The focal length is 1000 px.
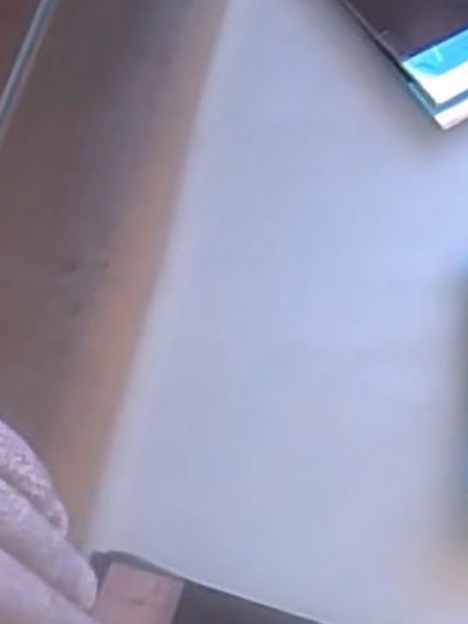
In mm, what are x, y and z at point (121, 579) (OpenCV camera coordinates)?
(-39, 93, 367)

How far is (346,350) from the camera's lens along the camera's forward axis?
41.3 centimetres

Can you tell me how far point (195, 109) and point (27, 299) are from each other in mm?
118

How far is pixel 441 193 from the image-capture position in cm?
43.9

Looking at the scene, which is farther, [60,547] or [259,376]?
[259,376]

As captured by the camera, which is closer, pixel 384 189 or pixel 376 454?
pixel 376 454

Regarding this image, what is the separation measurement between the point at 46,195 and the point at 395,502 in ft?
0.647

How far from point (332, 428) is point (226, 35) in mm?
202

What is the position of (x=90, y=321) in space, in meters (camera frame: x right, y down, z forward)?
(-0.059, 0.003, 0.418)

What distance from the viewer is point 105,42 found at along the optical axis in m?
0.472

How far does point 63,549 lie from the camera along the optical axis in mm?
361

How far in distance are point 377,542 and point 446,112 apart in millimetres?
196

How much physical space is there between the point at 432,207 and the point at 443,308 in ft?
0.156

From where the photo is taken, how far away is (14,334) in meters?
0.417

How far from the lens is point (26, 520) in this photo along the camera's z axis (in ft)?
1.158

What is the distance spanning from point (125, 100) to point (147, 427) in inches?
6.09

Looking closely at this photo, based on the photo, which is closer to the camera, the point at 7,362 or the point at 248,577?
the point at 248,577

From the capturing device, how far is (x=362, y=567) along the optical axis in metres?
0.374

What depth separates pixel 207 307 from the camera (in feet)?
1.391

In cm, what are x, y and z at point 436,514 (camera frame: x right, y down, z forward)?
(7.6, 7.5, 38.3)

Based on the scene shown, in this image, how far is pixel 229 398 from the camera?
0.406 metres
